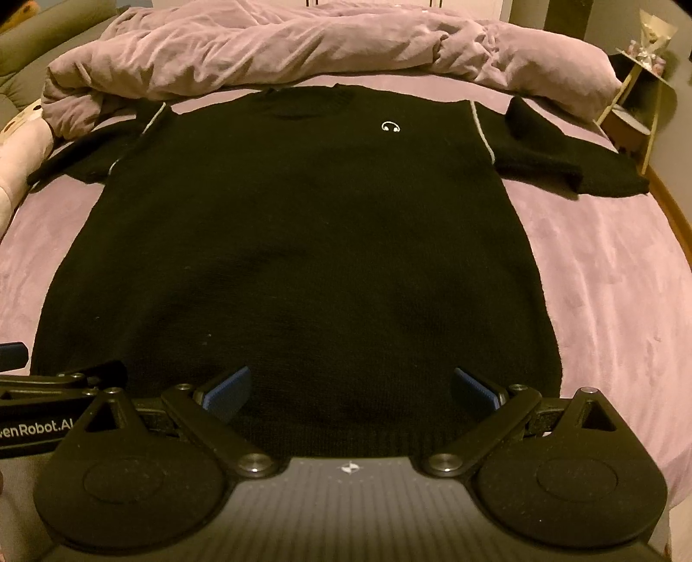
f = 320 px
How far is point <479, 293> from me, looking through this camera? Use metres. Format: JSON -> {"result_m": 0.271}
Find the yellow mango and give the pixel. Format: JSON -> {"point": null}
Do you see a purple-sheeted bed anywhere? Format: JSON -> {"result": true}
